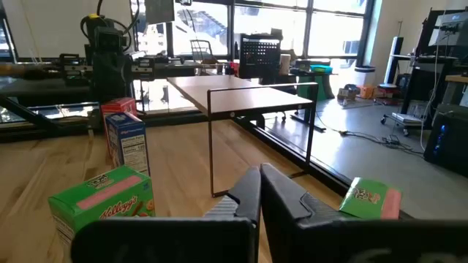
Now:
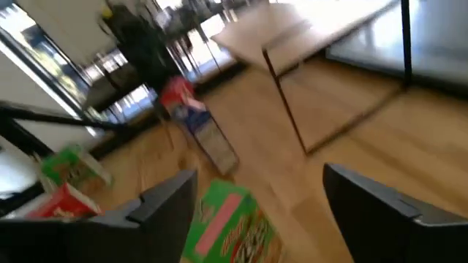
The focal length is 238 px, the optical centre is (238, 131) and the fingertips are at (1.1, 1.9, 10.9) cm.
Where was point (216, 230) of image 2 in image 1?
[105, 195]
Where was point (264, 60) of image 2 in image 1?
[206, 99]
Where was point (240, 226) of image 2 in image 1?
[129, 204]
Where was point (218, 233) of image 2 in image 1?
[105, 198]
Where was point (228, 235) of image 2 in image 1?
[114, 206]
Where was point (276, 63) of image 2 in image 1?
[214, 106]
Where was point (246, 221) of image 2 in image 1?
[136, 204]
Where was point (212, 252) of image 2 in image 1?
[91, 211]
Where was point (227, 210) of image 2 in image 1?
[124, 185]
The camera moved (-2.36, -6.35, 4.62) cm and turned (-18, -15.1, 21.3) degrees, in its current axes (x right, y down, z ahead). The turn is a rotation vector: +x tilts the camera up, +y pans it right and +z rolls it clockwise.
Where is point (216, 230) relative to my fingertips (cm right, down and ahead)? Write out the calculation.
Same point in image 1: (105, 195)
Lens distortion: small
With the camera's turn undone = (105, 195) rotated by (18, 15.1, -21.3) degrees = (196, 145)
Parallax in y = 145 − 230 = -85 px
Pixels from centre = 145 − 131 = 14 px
Depth = (focal length × move down − pixels from centre × move ahead) / parallax = (238 × (-6.35) − 14 × 4.62) / (-85) = (-1511.3 − 64.68) / (-85) = -1575.98 / (-85) = 18.5 cm
Right of the camera = (x − centre x) × depth / focal length = (216 − 238) × 18.5 / 238 = -1.7 cm
Down from the camera = (y − centre y) × depth / focal length = (230 − 131) × 18.5 / 238 = 7.7 cm
Offset = (right, down, depth) − fingertips = (-1.7, 7.7, 18.5) − (1.1, 1.9, 10.9) = (-2.8, 5.8, 7.6) cm
Between the fingers? no
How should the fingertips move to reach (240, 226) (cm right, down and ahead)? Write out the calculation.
Same point in image 1: (129, 204)
Lens distortion: small
With the camera's turn undone = (129, 204) rotated by (18, 15.1, -21.3) degrees = (218, 145)
Parallax in y = 145 − 226 = -81 px
Pixels from centre = 145 − 131 = 14 px
Depth = (focal length × move down − pixels from centre × move ahead) / parallax = (238 × (-6.35) − 14 × 4.62) / (-81) = (-1511.3 − 64.68) / (-81) = -1575.98 / (-81) = 19.5 cm
Right of the camera = (x − centre x) × depth / focal length = (240 − 238) × 19.5 / 238 = 0.2 cm
Down from the camera = (y − centre y) × depth / focal length = (226 − 131) × 19.5 / 238 = 7.8 cm
Offset = (right, down, depth) − fingertips = (0.2, 7.8, 19.5) − (1.1, 1.9, 10.9) = (-0.9, 5.9, 8.6) cm
Between the fingers? no
